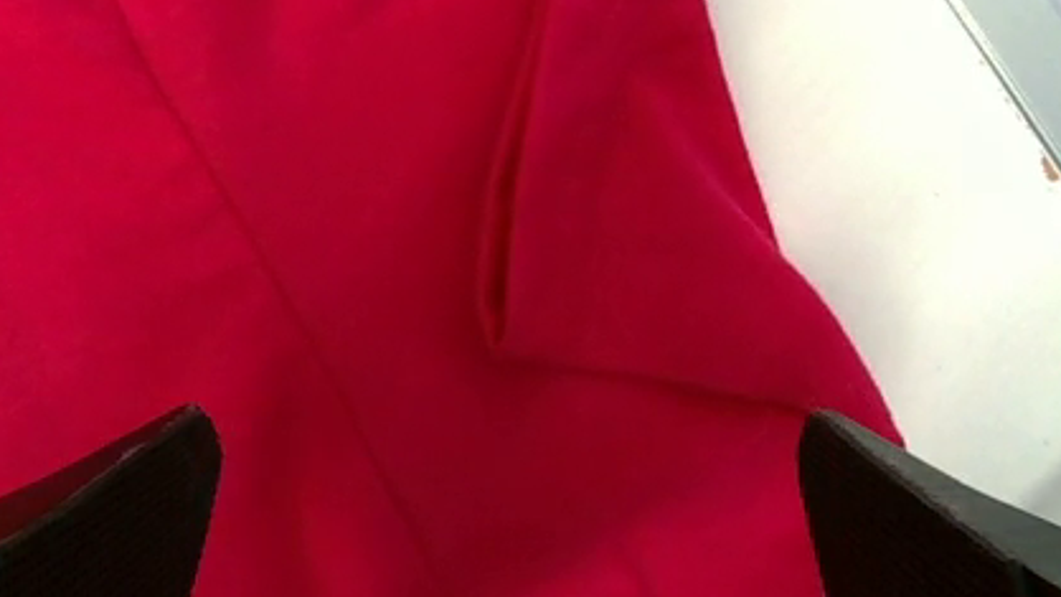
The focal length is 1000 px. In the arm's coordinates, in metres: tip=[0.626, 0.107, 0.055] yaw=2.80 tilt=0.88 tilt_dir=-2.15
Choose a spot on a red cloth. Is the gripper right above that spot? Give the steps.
Red cloth: at (275, 87)
Going straight down, the gripper lands at: (458, 411)
Error right in the image ≈ -0.032 m
Error up in the image ≈ 0.055 m
Image right, in the arm's axes = (cos(yaw), sin(yaw)) = (cos(2.80), sin(2.80)) = (-0.942, 0.335)
Image up, in the arm's axes = (-sin(yaw), cos(yaw)) = (-0.335, -0.942)
Move = error right × image right + error up × image up = -0.032 × (-0.942, 0.335) + 0.055 × (-0.335, -0.942) = (0.012, -0.063) m
Goal = tip + move = (0.626, 0.107) + (0.012, -0.063) = (0.638, 0.044) m
Length of the move = √(0.012² + (-0.063)²) = 0.064 m
Lined up (within 0.02 m)? 0.064 ≥ 0.02, so no
